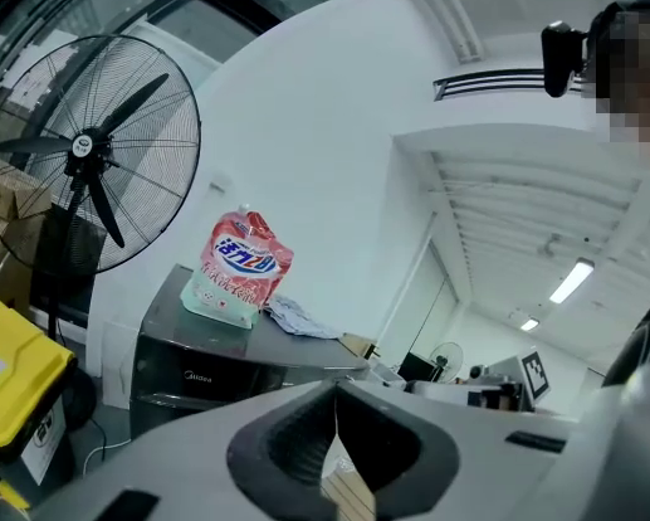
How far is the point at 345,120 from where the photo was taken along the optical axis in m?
1.177

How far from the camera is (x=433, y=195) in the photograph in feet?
6.306

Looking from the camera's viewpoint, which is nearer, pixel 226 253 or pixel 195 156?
pixel 226 253

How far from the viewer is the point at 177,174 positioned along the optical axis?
1.898ft

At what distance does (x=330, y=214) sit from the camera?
1.274 meters

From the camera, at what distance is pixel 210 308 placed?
35.8 cm

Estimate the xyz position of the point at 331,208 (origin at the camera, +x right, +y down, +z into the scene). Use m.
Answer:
(0.041, -0.353, 1.272)

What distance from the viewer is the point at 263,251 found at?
18.30 inches

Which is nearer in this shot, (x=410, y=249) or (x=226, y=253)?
(x=226, y=253)

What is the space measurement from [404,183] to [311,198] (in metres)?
1.030

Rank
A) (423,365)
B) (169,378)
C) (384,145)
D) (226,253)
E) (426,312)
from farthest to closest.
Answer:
(426,312) → (423,365) → (384,145) → (226,253) → (169,378)

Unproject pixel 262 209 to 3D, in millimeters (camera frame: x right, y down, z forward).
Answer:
(-344, -284, 1019)

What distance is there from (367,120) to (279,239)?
1123 mm

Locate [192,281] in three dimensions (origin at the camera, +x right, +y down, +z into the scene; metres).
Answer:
(-0.289, 0.039, 0.369)

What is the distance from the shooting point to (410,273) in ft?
6.632

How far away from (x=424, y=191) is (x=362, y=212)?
1.014 meters

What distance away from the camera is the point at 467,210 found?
6.671 feet

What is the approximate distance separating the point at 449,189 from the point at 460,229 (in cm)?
82.0

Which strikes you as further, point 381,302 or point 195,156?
point 381,302

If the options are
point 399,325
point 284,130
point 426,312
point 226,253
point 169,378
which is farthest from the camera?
point 426,312

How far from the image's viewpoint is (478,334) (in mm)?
3720

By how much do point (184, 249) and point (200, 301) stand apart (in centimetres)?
65.5

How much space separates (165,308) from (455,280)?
4331mm
